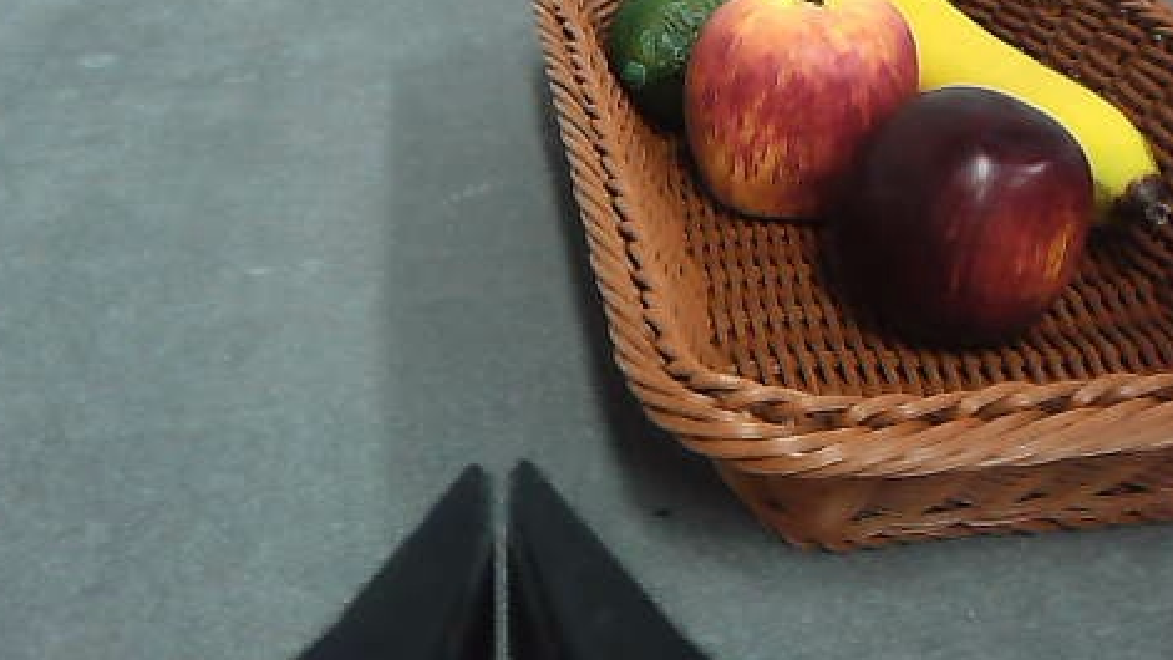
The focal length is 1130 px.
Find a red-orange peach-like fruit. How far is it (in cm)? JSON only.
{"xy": [798, 93], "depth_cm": 32.1}
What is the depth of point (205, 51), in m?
0.527
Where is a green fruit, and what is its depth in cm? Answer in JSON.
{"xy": [678, 21], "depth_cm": 38.5}
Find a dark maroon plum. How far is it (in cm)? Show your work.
Position in the image: (965, 210)
Endpoints: (877, 317), (1050, 117)
Size in pixels = sqrt((1050 - 877)^2 + (317 - 117)^2) = 264 px
Real size: about 6.5 cm
Distance from the camera = focal length * real size / size in pixels = 1130 * 6.5 / 264 = 27.8 cm
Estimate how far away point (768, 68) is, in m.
0.323
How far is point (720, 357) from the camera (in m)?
0.303
